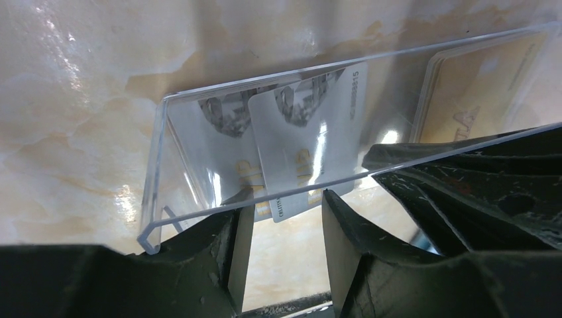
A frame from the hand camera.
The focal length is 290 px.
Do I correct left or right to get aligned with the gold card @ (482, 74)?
Right
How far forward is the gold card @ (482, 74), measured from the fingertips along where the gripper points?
0.048 m
